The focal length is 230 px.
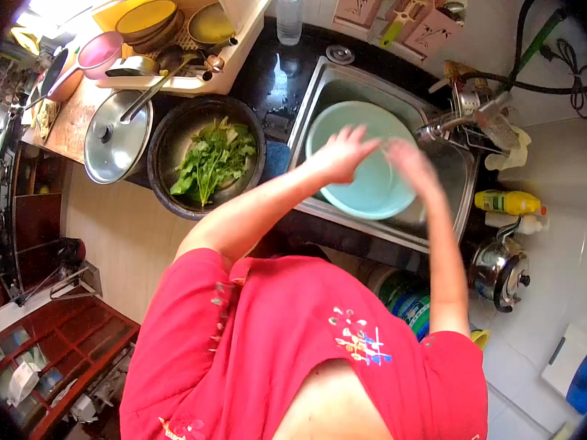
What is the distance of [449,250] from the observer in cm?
31.0

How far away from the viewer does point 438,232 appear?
12.75 inches

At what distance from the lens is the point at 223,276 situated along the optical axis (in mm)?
222

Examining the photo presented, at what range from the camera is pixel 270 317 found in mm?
220

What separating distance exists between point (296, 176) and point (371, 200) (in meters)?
0.417

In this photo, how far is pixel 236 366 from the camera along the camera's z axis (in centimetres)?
15.5

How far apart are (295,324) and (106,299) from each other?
2.292 m

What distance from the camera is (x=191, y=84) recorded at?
0.363 m

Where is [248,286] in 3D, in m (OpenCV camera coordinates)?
(-0.057, 0.083, 0.272)

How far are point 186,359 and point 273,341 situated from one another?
0.084 meters

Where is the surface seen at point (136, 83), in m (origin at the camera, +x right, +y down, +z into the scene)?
(-0.361, -0.315, 0.351)

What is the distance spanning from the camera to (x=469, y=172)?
0.576 meters

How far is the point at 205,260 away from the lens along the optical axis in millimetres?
217

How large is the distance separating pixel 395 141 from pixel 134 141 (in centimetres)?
69.3

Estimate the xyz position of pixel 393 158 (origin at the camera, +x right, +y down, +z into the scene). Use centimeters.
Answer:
(19.3, -11.9, 39.4)

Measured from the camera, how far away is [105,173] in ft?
1.372
